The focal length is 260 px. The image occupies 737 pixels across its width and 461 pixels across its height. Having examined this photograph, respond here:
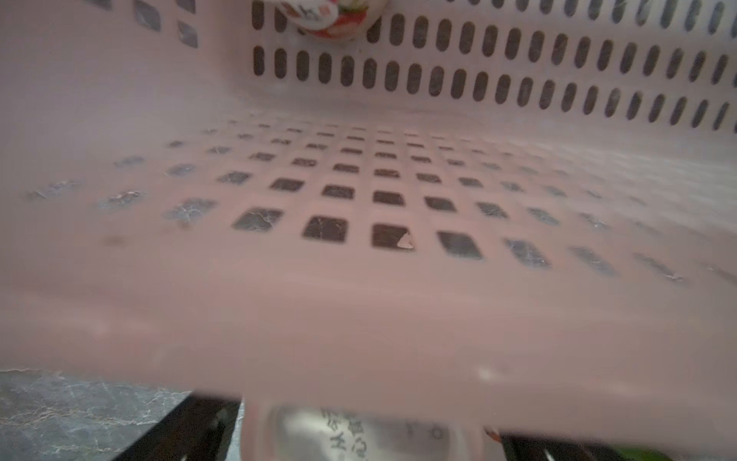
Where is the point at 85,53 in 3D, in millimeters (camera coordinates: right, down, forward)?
(-72, -42, 66)

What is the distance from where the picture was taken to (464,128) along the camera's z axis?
11.7cm

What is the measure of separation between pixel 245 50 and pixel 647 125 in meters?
0.18

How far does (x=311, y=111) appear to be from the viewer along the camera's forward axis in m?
0.12

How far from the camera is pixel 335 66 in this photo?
11.1 cm

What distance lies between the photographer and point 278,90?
117 mm

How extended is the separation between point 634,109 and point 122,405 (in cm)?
32.2

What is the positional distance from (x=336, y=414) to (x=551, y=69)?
0.15m

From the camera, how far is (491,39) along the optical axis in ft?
0.35

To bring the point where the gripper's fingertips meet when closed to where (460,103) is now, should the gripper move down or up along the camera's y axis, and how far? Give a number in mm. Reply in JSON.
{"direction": "up", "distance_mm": 102}

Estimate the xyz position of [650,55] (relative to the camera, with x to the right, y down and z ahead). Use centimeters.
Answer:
(11.7, -6.7, 10.6)

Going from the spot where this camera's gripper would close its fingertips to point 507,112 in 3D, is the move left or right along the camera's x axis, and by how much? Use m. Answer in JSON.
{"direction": "right", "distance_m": 0.063}

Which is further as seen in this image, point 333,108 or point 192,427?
point 333,108

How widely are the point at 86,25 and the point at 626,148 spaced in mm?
198

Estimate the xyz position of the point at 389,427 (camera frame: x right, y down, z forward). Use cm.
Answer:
(0.7, 5.7, 8.0)

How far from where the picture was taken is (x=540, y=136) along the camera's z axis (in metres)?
0.12

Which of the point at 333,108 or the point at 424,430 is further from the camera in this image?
the point at 333,108

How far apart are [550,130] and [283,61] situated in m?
0.12

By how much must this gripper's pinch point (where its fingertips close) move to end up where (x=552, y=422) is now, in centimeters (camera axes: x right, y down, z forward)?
(2.0, -3.1, -6.7)

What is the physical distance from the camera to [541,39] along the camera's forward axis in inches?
4.17

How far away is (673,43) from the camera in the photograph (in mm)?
105

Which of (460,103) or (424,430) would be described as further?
(460,103)

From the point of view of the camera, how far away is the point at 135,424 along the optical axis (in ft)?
0.56

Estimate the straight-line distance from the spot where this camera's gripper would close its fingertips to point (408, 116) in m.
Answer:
0.10

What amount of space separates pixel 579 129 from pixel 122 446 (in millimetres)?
326
